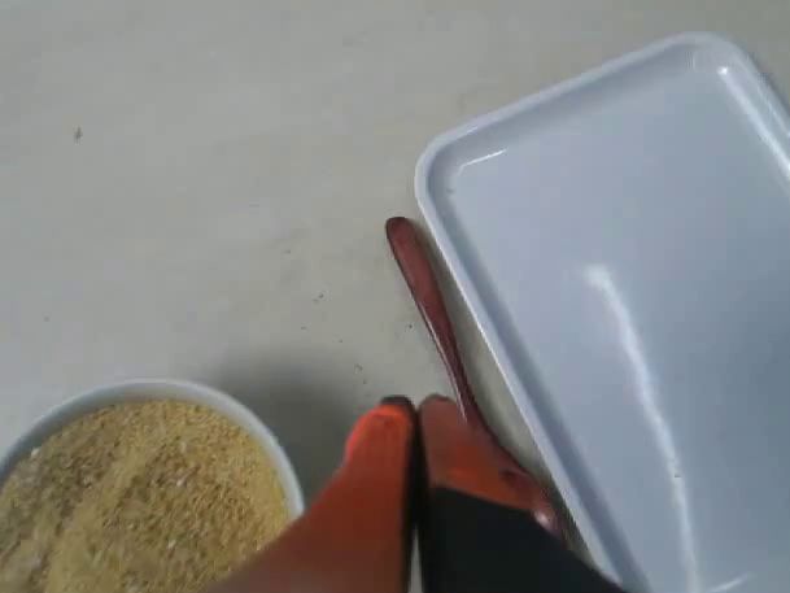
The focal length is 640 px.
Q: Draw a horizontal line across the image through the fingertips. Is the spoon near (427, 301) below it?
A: no
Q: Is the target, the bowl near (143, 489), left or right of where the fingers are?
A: left
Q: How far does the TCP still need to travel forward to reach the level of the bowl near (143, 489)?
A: roughly 10.1 cm
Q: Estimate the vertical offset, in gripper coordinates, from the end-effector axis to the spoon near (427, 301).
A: down 4.6 cm
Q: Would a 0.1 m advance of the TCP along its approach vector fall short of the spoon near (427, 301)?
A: yes
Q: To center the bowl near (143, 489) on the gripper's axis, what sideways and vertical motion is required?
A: left 10.5 cm, then down 9.2 cm
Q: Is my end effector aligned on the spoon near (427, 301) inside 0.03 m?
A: no
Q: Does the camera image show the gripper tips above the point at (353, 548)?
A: yes
